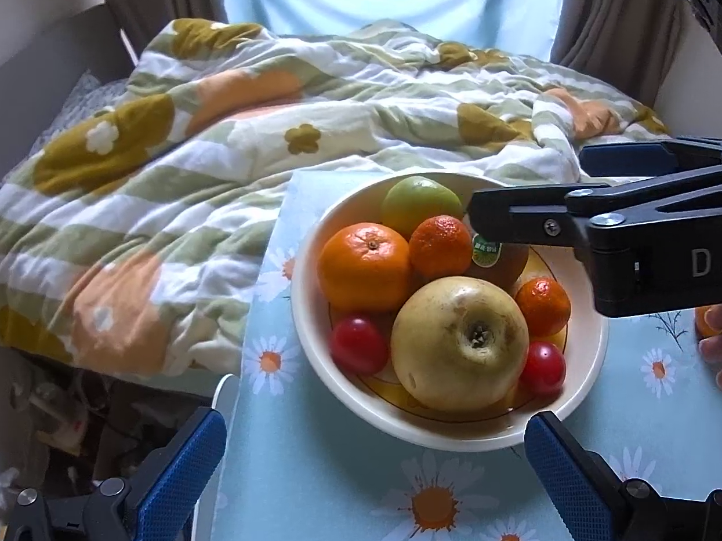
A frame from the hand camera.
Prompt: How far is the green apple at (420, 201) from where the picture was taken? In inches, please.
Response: Around 8.5 inches.

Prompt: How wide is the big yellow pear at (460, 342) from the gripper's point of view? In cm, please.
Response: Around 6.8 centimeters.

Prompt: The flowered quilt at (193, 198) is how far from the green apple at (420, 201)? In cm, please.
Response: Around 50.1 centimeters.

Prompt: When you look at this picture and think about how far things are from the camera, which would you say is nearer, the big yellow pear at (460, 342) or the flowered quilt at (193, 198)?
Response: The big yellow pear.

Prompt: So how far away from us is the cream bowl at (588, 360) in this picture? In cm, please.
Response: Around 18.4 centimeters.

